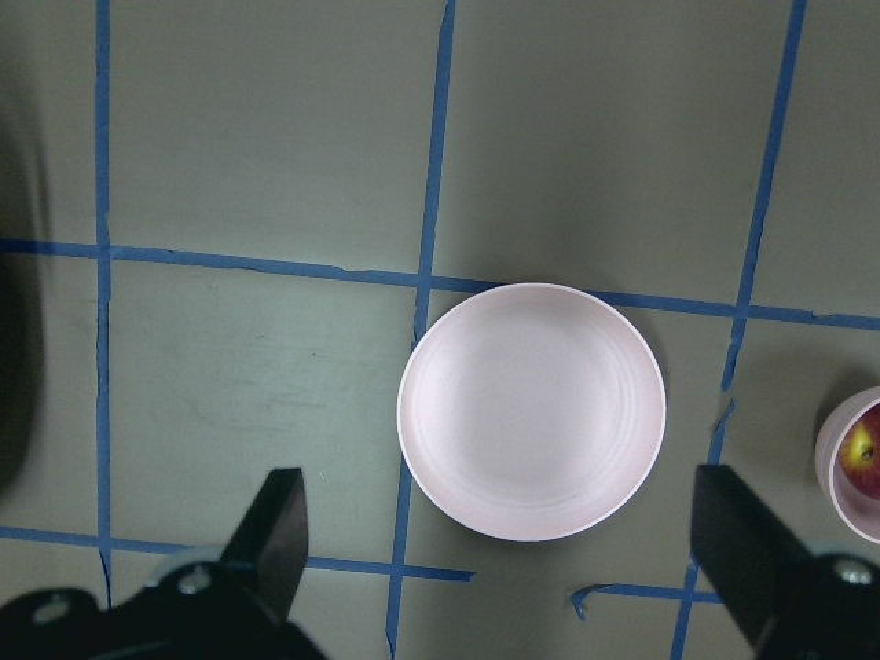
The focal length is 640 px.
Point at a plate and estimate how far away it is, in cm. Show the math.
Pixel: (532, 395)
Edge pixels: (398, 411), (664, 411)
Size in pixels = 664 − 398 = 266 px
Physical size ≈ 19.7 cm
Depth = focal length × physical size / size in pixels = 640 × 19.7 / 266 = 47.4 cm
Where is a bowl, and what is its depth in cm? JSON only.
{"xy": [857, 509], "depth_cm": 48.2}
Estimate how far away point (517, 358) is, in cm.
48.9
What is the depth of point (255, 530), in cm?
11.7
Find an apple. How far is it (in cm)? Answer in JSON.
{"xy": [860, 450], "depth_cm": 48.4}
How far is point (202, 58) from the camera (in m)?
0.45
